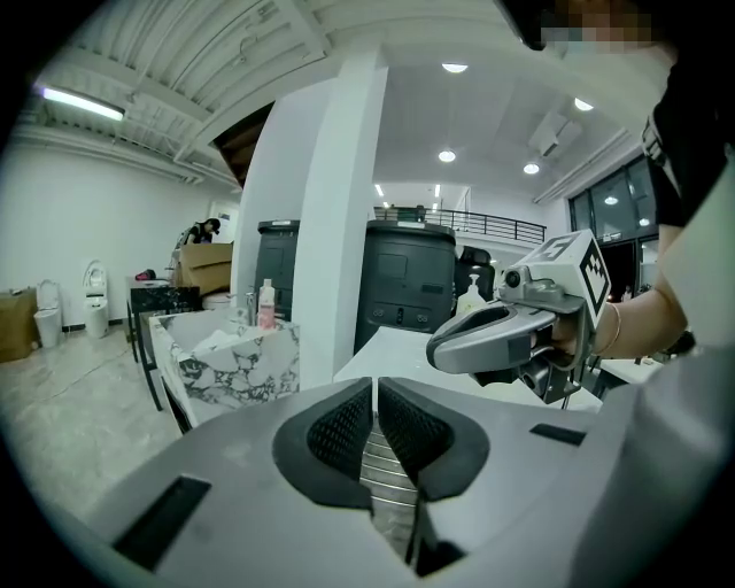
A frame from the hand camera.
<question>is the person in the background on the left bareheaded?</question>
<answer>no, they have a cap on</answer>
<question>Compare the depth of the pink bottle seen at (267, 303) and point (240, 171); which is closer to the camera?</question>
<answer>pink bottle seen at (267, 303)</answer>
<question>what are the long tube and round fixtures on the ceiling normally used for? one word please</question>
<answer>lighting</answer>
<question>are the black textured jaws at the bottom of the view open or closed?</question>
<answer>nearly closed, tips almost touching</answer>
